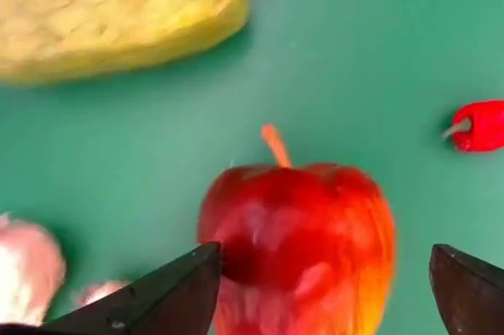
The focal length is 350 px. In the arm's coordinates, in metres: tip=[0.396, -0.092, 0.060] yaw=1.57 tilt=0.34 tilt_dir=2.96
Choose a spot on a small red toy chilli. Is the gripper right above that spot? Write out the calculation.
Small red toy chilli: pixel (493, 123)
Where the gripper would land: (314, 259)
Offset right in the picture: about 0.093 m
Offset up in the picture: about 0.054 m
Picture right, in the arm's axes = (cos(yaw), sin(yaw)) = (cos(1.57), sin(1.57)) = (0.001, 1.000)
Picture up, in the arm's axes = (-sin(yaw), cos(yaw)) = (-1.000, 0.001)
Move = offset right * picture right + offset up * picture up = 0.093 * (0.001, 1.000) + 0.054 * (-1.000, 0.001) = (-0.054, 0.093) m
Target = tip + move = (0.396, -0.092) + (-0.054, 0.093) = (0.342, 0.001) m
Distance to move = sqrt((-0.054)^2 + 0.093^2) = 0.108 m
Lined up (within 0.02 m)? 0.108 >= 0.02, so no
